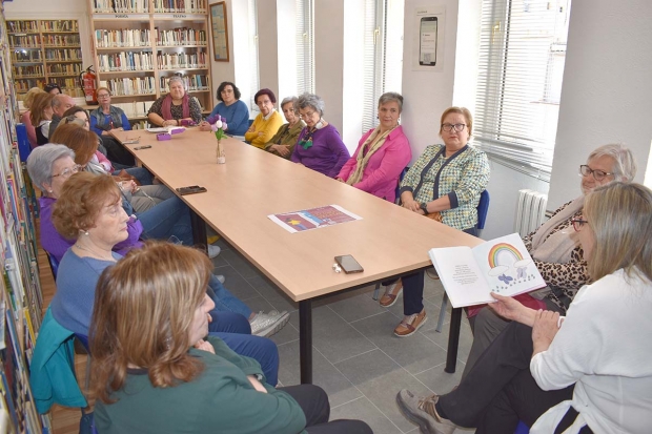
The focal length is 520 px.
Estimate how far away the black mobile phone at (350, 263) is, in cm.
221.9
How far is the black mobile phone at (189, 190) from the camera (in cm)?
343.0
